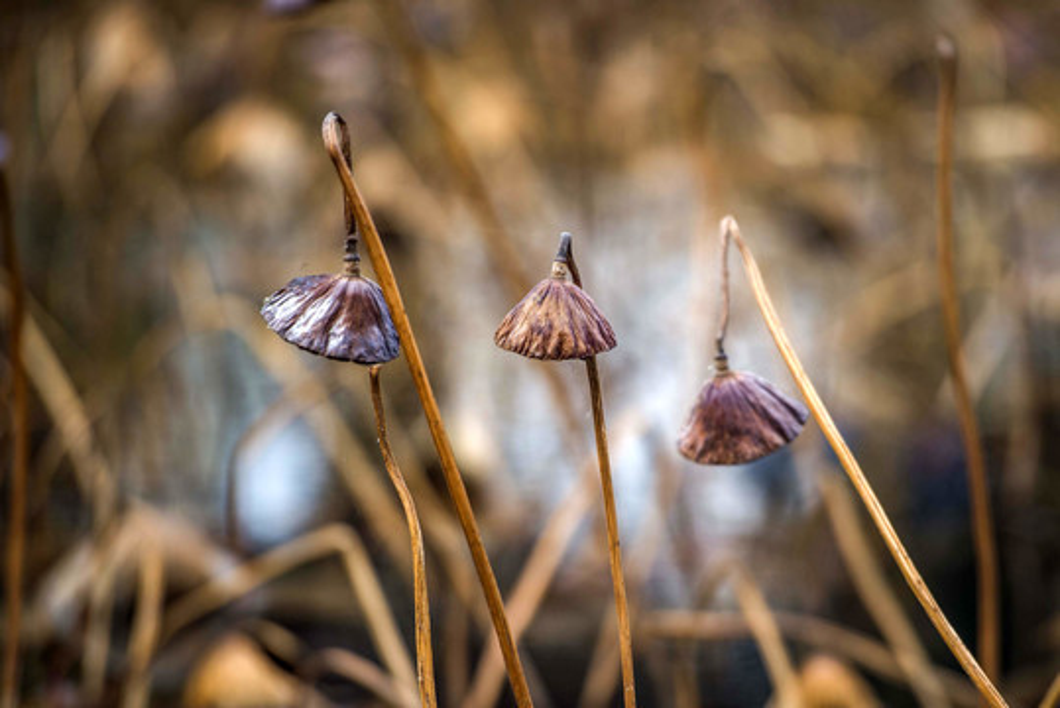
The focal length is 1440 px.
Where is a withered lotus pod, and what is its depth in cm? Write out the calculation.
Position in the image: (335, 317)
Edges: (266, 299), (396, 335)
Size in pixels = sqrt((396 - 266)**2 + (335 - 299)**2) = 135 px
Actual size ~ 7.3 cm
Distance from the camera = focal length * actual size / size in pixels = 1440 * 7.3 / 135 = 77.9 cm
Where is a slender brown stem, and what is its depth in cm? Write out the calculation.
Position in the image: (960, 380)
Edges: (937, 44), (990, 675)
Size in pixels = sqrt((990 - 937)**2 + (675 - 44)**2) = 633 px
Actual size ~ 50.1 cm
Distance from the camera = focal length * actual size / size in pixels = 1440 * 50.1 / 633 = 114.0 cm
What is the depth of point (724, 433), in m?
0.848
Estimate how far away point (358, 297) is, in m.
0.791
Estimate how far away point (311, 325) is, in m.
0.779
